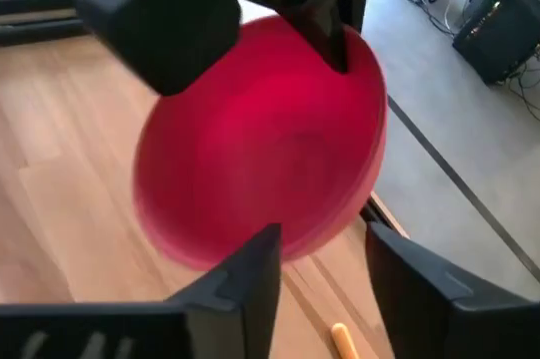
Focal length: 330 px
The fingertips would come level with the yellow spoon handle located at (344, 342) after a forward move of seventeen centimetres.
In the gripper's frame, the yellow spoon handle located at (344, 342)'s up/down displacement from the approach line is twenty-three centimetres down.
